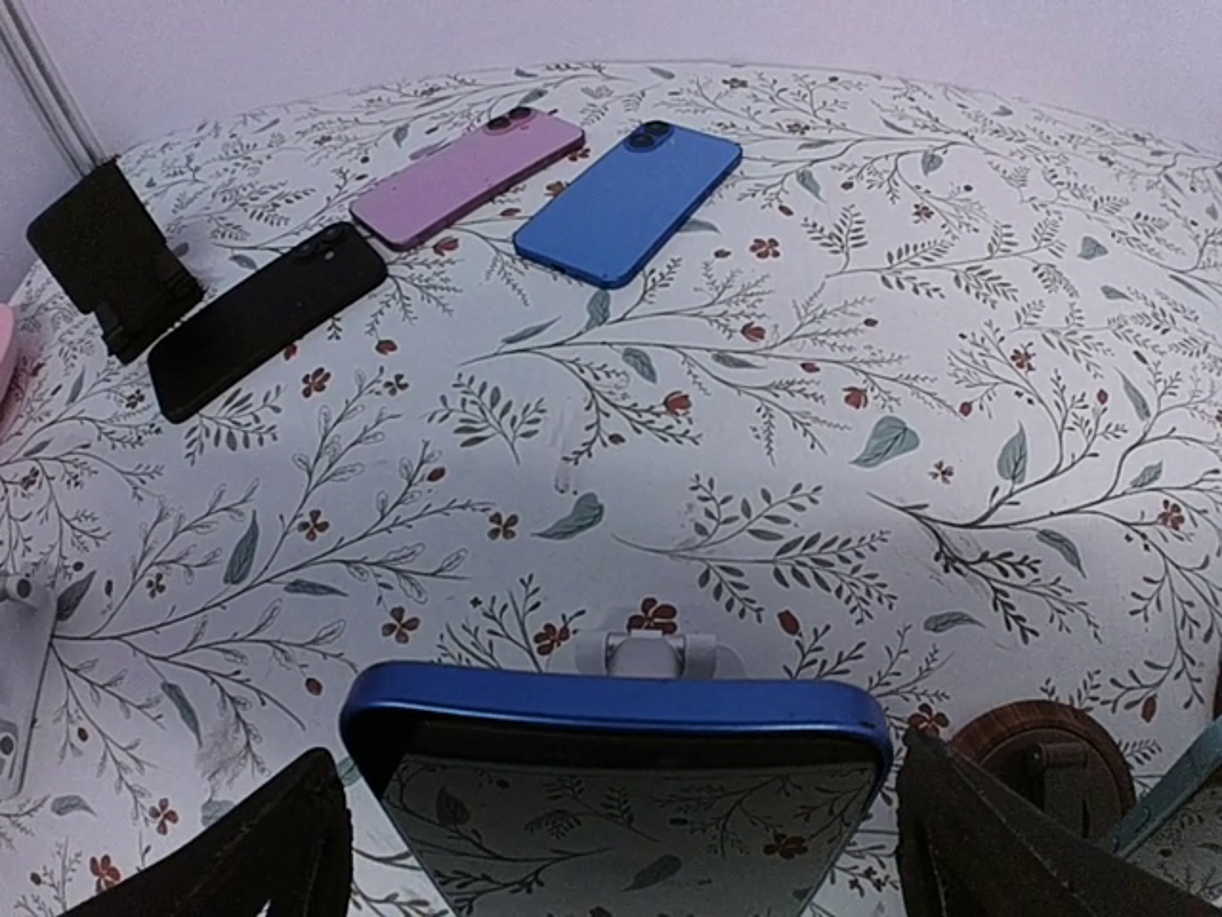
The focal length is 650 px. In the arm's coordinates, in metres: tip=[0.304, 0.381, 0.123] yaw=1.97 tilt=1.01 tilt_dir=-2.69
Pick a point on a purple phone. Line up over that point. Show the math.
Purple phone: at (440, 190)
Where the gripper would land: (622, 787)
Error right in the picture ≈ -0.108 m
Error up in the picture ≈ 0.319 m
Picture right, in the arm's axes = (cos(yaw), sin(yaw)) = (cos(1.97), sin(1.97)) = (-0.389, 0.921)
Picture up, in the arm's axes = (-sin(yaw), cos(yaw)) = (-0.921, -0.389)
Move = error right * picture right + error up * picture up = -0.108 * (-0.389, 0.921) + 0.319 * (-0.921, -0.389) = (-0.252, -0.224) m
Target = tip + move = (0.304, 0.381) + (-0.252, -0.224) = (0.052, 0.157) m
Length of the move = sqrt((-0.252)^2 + (-0.224)^2) = 0.337 m
Already lined up (within 0.02 m)? 0.337 >= 0.02, so no
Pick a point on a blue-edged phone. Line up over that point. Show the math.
Blue-edged phone: at (631, 201)
Where the gripper would land: (622, 787)
Error right in the picture ≈ 0.004 m
Error up in the picture ≈ 0.290 m
Picture right, in the arm's axes = (cos(yaw), sin(yaw)) = (cos(1.97), sin(1.97)) = (-0.389, 0.921)
Picture up, in the arm's axes = (-sin(yaw), cos(yaw)) = (-0.921, -0.389)
Move = error right * picture right + error up * picture up = 0.004 * (-0.389, 0.921) + 0.290 * (-0.921, -0.389) = (-0.269, -0.109) m
Target = tip + move = (0.304, 0.381) + (-0.269, -0.109) = (0.035, 0.272) m
Length of the move = sqrt((-0.269)^2 + (-0.109)^2) = 0.290 m
Already lined up (within 0.02 m)? 0.290 >= 0.02, so no
